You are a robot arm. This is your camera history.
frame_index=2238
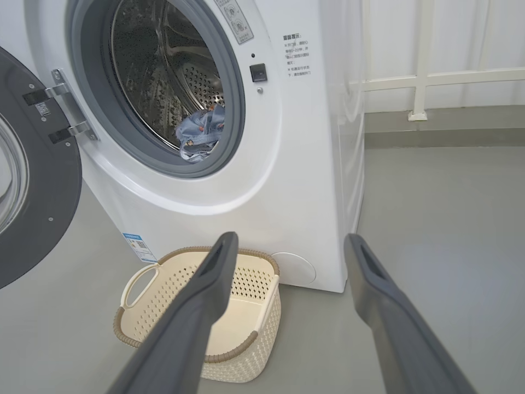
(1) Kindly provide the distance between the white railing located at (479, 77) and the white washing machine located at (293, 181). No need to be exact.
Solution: Close to 884 millimeters.
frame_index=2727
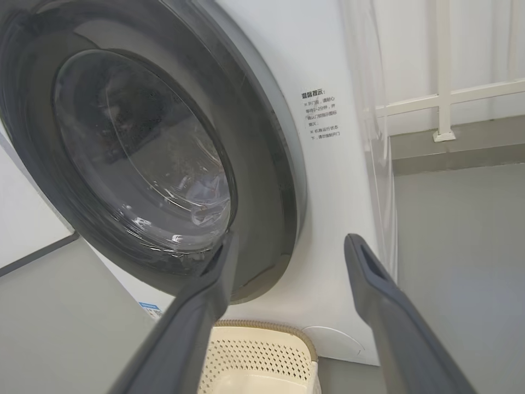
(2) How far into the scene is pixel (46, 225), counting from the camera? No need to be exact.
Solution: Estimated at 1440 millimeters.
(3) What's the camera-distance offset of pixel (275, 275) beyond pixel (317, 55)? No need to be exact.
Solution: Around 105 millimeters deeper.
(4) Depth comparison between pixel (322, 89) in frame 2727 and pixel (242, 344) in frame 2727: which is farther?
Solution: Looks like pixel (242, 344) in frame 2727.
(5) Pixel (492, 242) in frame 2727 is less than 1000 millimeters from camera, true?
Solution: Yes
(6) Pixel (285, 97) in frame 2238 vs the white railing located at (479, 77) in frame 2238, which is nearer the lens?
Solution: Pixel (285, 97) in frame 2238 is nearer.
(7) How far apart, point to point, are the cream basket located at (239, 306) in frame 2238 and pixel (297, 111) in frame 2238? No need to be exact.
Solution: Looks like 442 millimeters.
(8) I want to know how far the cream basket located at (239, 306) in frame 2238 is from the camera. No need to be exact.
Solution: Approximately 594 millimeters.
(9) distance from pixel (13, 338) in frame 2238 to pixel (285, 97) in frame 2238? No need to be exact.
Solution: About 870 millimeters, straight-line.
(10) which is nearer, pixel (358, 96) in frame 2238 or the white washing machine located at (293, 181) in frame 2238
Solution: The white washing machine located at (293, 181) in frame 2238 is closer.
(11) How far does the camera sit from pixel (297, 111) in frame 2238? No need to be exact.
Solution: Roughly 346 millimeters from the viewpoint.
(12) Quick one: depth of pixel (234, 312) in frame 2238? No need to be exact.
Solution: 586 millimeters.
